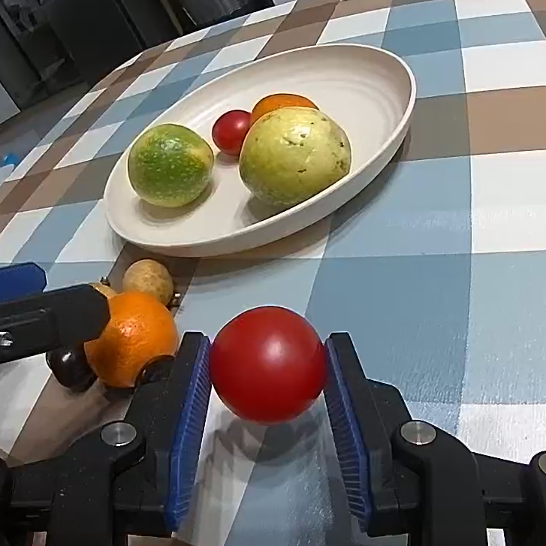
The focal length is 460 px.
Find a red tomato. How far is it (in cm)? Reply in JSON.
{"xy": [266, 357], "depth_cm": 12.3}
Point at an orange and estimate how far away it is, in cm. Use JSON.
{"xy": [140, 333], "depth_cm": 19.3}
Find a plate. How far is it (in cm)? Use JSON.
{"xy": [362, 85], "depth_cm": 31.5}
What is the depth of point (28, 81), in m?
3.04
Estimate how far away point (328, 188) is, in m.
0.22
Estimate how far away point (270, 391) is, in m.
0.12
